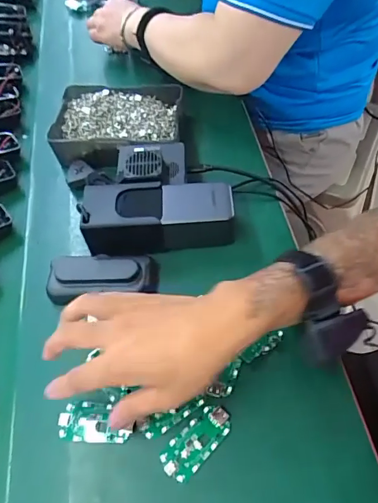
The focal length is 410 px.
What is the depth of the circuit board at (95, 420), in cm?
35.6
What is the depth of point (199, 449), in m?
0.345
